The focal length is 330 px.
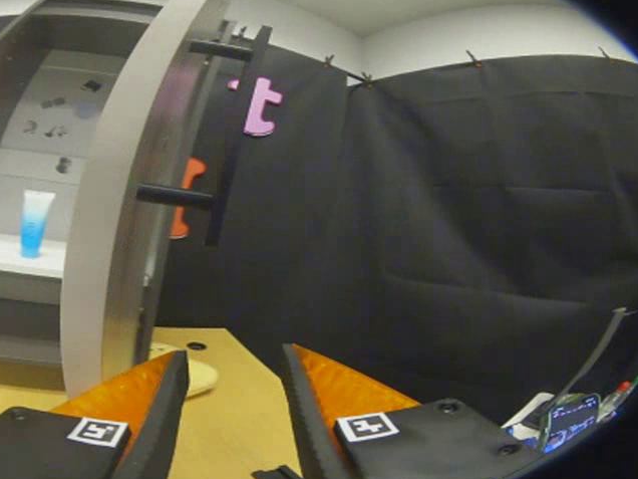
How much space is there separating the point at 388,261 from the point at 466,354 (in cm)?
49.6

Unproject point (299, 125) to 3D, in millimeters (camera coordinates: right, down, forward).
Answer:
(-57, -517, 1232)

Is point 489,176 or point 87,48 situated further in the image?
point 489,176

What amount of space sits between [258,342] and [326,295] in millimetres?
360

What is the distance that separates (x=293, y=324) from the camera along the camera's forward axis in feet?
4.334

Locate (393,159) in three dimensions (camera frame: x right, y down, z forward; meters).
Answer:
(0.310, -0.356, 1.253)

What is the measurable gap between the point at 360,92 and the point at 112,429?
155.3cm

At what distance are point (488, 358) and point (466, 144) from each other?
83.8 cm

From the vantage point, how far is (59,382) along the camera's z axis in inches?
16.33

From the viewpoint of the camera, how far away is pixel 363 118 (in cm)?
133.7

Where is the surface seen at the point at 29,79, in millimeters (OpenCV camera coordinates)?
(-725, -514, 514)

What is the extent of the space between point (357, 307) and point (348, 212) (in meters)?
0.441

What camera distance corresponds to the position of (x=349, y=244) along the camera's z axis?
1.348 m

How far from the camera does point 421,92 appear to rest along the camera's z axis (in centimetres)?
121.5

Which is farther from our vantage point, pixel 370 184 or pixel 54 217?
pixel 370 184

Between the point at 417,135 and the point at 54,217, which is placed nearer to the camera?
the point at 54,217

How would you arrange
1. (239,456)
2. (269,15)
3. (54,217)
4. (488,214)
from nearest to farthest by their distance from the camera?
(239,456)
(54,217)
(488,214)
(269,15)

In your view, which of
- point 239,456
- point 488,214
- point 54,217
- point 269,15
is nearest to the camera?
point 239,456

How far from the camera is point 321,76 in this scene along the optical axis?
1.267 m

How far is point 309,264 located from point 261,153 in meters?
0.535

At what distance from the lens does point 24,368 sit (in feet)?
1.301

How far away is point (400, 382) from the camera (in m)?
1.114

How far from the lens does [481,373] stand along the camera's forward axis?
0.924 metres
